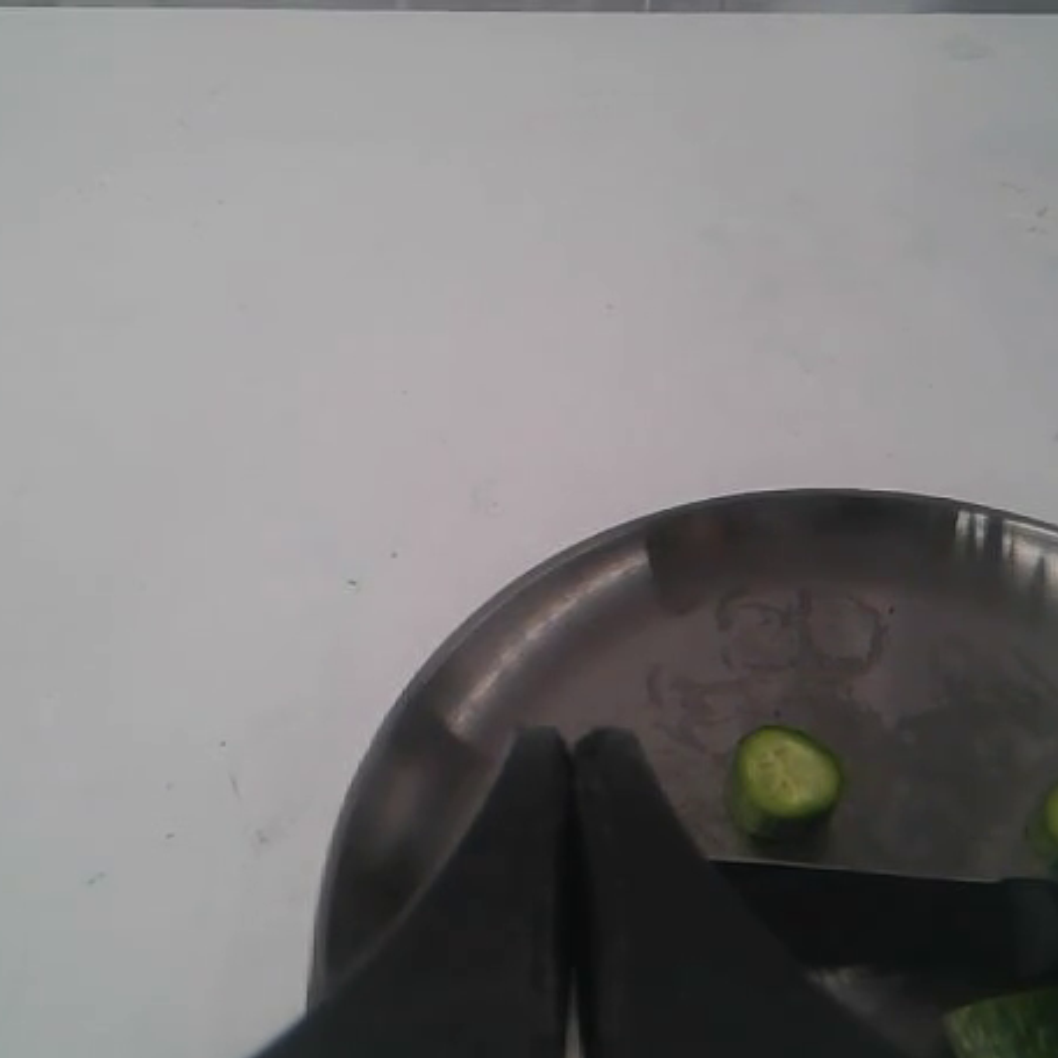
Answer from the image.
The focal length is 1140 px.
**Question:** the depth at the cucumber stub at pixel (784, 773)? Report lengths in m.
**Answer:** 0.263

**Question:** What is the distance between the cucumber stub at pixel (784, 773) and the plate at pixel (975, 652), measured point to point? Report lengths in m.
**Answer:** 0.072

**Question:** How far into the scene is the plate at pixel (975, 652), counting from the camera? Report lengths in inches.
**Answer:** 11.8

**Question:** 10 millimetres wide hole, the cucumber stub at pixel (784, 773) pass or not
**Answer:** No

